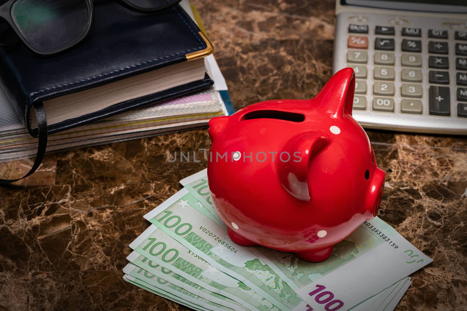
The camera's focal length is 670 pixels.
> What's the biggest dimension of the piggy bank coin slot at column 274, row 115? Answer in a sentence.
The true length of the piggy bank coin slot at column 274, row 115, not its pixel size, is 31 mm.
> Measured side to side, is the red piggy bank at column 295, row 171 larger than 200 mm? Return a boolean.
False
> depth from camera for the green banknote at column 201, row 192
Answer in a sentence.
From where the picture was taken, the green banknote at column 201, row 192 is about 404 mm away.
